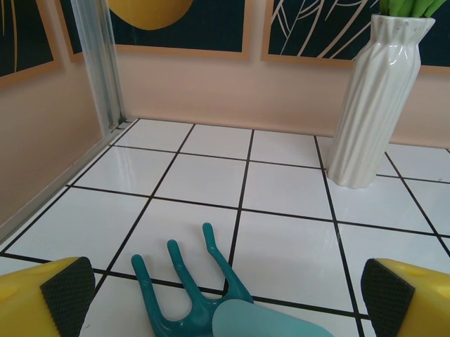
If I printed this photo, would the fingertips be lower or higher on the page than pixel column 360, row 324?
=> Higher.
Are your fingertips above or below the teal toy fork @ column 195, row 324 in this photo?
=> Above.
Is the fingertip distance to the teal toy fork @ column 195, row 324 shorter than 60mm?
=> No.
